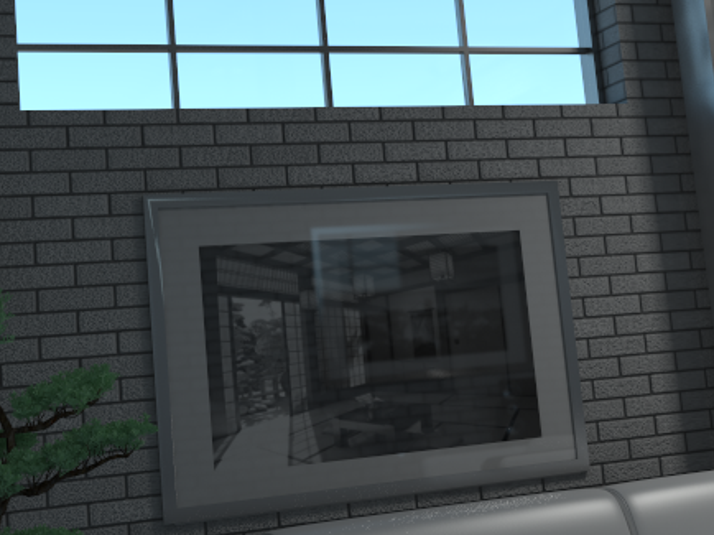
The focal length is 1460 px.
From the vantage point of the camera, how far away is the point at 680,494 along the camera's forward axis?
437 centimetres

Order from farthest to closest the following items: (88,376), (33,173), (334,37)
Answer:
(334,37)
(33,173)
(88,376)

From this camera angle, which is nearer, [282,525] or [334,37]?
[282,525]

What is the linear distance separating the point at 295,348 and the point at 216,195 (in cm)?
55

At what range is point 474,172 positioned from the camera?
507cm

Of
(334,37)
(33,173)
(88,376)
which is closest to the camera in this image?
(88,376)

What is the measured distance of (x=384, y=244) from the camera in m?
4.90

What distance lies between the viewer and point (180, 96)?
4.92m

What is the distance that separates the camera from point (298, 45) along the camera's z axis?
5096 mm

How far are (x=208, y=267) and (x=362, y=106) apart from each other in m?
0.90

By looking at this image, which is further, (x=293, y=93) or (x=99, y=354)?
(x=293, y=93)

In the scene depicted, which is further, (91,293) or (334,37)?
(334,37)

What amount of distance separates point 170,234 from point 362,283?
664mm

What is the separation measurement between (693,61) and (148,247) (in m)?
2.09

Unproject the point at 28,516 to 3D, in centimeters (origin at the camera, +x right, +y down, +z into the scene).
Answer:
(-96, 72, 441)

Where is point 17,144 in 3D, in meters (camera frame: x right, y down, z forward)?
(-1.04, -0.38, 4.51)

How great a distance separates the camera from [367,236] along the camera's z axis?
4878 millimetres

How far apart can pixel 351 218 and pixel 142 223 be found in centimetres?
70

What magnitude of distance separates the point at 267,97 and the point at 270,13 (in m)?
0.30

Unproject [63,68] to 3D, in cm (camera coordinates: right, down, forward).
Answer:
(-96, -65, 479)

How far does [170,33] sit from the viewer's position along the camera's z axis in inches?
193

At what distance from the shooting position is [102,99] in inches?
190

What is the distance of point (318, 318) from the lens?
4.78 m
